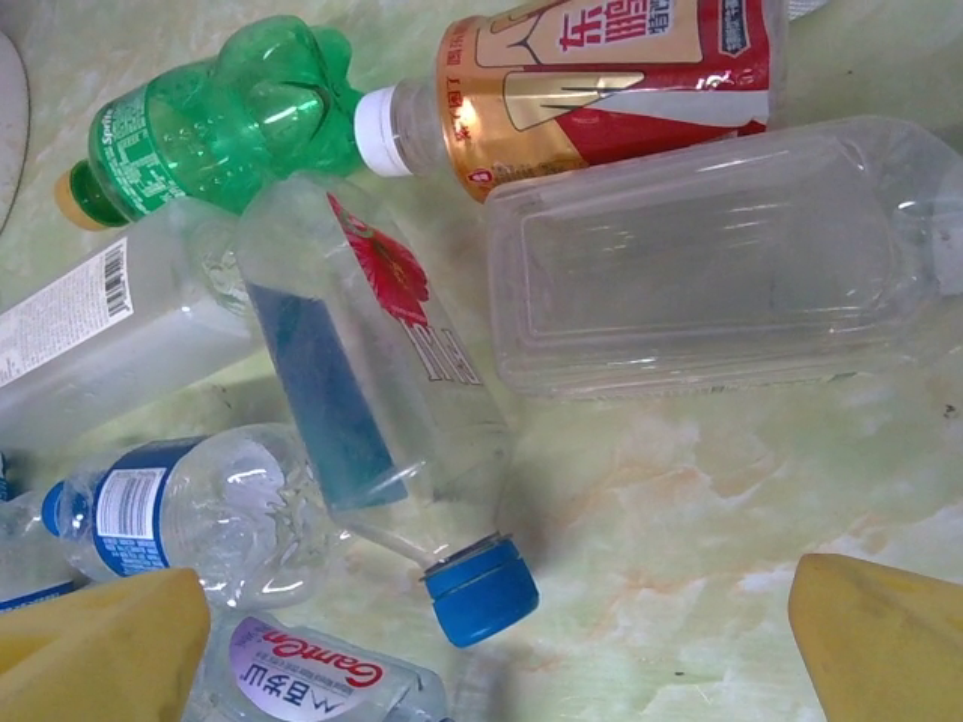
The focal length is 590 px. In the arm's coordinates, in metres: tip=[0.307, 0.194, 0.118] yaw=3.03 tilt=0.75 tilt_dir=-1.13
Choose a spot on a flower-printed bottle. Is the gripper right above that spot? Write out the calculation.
Flower-printed bottle: pixel (376, 361)
Spot straight below the gripper: (640, 528)
Offset right in the picture ~ -0.061 m
Offset up in the picture ~ 0.052 m
Picture right, in the arm's axes = (cos(yaw), sin(yaw)) = (cos(3.03), sin(3.03)) = (-0.994, 0.111)
Picture up, in the arm's axes = (-sin(yaw), cos(yaw)) = (-0.111, -0.994)
Move = offset right * picture right + offset up * picture up = -0.061 * (-0.994, 0.111) + 0.052 * (-0.111, -0.994) = (0.055, -0.058) m
Goal = tip + move = (0.307, 0.194) + (0.055, -0.058) = (0.362, 0.136) m
Distance to move = sqrt(0.055**2 + (-0.058)**2) = 0.080 m
Lined up (within 0.02 m)? 0.080 >= 0.02, so no
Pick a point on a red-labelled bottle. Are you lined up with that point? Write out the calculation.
Red-labelled bottle: pixel (602, 91)
Spot straight below the gripper: (640, 528)
Offset right in the picture ~ 0.011 m (as if seen from straight overhead; perspective puts the point's pixel left of the landing spot)
Offset up in the picture ~ 0.114 m
Picture right, in the arm's axes = (cos(yaw), sin(yaw)) = (cos(3.03), sin(3.03)) = (-0.994, 0.111)
Picture up, in the arm's axes = (-sin(yaw), cos(yaw)) = (-0.111, -0.994)
Move = offset right * picture right + offset up * picture up = 0.011 * (-0.994, 0.111) + 0.114 * (-0.111, -0.994) = (-0.024, -0.112) m
Goal = tip + move = (0.307, 0.194) + (-0.024, -0.112) = (0.283, 0.082) m
Distance to move = sqrt((-0.024)**2 + (-0.112)**2) = 0.115 m
Lined up (within 0.02 m)? 0.115 >= 0.02, so no
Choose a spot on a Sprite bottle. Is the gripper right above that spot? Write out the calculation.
Sprite bottle: pixel (196, 128)
Spot straight below the gripper: (640, 528)
Offset right in the picture ~ -0.139 m
Offset up in the picture ~ 0.147 m
Picture right, in the arm's axes = (cos(yaw), sin(yaw)) = (cos(3.03), sin(3.03)) = (-0.994, 0.111)
Picture up, in the arm's axes = (-sin(yaw), cos(yaw)) = (-0.111, -0.994)
Move = offset right * picture right + offset up * picture up = -0.139 * (-0.994, 0.111) + 0.147 * (-0.111, -0.994) = (0.122, -0.162) m
Goal = tip + move = (0.307, 0.194) + (0.122, -0.162) = (0.429, 0.032) m
Distance to move = sqrt(0.122**2 + (-0.162)**2) = 0.203 m
Lined up (within 0.02 m)? 0.203 >= 0.02, so no
